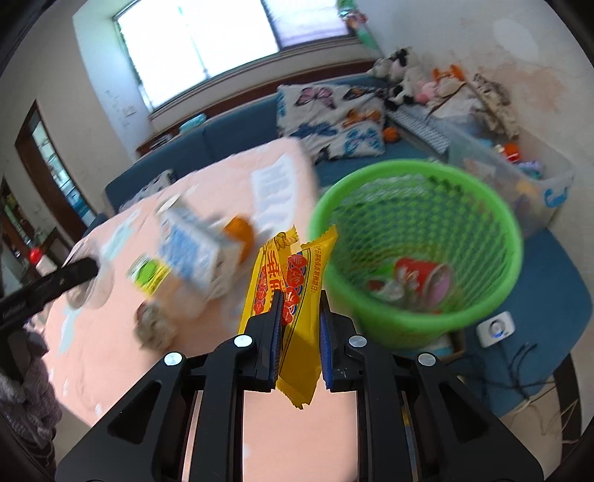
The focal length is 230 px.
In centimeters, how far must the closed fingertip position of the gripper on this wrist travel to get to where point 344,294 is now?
8.9

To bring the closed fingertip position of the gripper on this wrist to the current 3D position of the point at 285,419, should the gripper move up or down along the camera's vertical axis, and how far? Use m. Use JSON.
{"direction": "down", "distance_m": 0.113}

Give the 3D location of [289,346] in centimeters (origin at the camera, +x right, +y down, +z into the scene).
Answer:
(-0.4, 4.8, 9.5)

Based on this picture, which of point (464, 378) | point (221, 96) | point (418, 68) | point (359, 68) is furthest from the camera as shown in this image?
point (221, 96)

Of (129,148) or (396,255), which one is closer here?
(396,255)

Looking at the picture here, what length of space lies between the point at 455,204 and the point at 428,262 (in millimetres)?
115

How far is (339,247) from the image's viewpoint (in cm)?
33.8

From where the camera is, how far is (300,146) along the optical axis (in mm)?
527

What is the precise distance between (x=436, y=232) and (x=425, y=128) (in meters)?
0.714

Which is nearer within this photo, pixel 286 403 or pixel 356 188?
pixel 286 403

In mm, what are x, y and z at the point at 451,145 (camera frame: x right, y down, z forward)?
(511, -316, 598)

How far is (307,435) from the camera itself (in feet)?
0.433

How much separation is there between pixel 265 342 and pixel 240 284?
19.8 cm

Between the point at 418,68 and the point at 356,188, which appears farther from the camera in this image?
the point at 418,68

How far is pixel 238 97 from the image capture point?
4.335 feet

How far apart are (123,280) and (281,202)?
35.6 cm

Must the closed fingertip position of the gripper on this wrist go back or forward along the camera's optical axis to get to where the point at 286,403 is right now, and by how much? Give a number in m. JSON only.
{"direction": "forward", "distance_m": 0.028}

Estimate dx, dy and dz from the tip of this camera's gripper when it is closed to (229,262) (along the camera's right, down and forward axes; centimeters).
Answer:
(-7.4, -1.1, 10.5)

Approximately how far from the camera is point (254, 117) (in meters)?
1.170

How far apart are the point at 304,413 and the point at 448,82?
112.8 centimetres

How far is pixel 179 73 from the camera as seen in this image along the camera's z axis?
149.0 centimetres

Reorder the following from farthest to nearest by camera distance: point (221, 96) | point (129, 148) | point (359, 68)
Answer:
point (221, 96) > point (129, 148) > point (359, 68)

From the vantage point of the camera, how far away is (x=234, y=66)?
5.055 ft

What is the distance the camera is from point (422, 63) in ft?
2.604

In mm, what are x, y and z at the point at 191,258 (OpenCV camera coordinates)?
(-113, 21, 222)

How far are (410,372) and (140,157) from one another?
2.074 meters

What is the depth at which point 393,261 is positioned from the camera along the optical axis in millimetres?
443
